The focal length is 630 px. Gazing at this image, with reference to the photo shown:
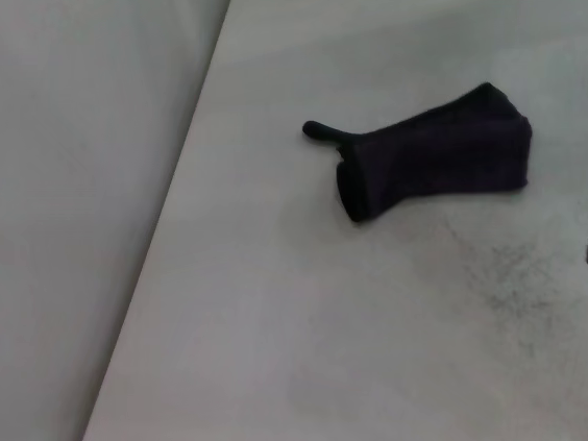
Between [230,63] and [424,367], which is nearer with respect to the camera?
[424,367]

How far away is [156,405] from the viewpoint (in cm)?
38.1

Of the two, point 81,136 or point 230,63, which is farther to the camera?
point 230,63

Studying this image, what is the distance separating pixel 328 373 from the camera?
357 mm

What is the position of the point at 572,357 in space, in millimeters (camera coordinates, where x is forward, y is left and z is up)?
(322, -140, -69)

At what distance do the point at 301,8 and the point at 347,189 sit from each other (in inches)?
9.09

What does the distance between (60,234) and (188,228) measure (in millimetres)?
97

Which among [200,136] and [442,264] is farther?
[200,136]

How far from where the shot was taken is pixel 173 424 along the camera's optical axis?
1.212 feet

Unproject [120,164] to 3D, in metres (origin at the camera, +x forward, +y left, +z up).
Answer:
(0.448, 0.122, 0.040)

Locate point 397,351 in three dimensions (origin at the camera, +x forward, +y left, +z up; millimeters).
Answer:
(352, -57, -73)

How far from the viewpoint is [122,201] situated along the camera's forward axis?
45.0 centimetres

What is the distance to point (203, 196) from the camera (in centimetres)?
47.3

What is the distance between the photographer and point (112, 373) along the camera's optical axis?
0.406m

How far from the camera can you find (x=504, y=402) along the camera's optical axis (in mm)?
319

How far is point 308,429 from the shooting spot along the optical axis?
0.342m

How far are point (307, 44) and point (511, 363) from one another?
0.322 meters

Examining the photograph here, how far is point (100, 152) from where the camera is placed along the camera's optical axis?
426 millimetres

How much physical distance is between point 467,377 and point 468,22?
28.4 cm

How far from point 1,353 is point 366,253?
0.215 metres

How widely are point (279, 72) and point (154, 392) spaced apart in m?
0.279
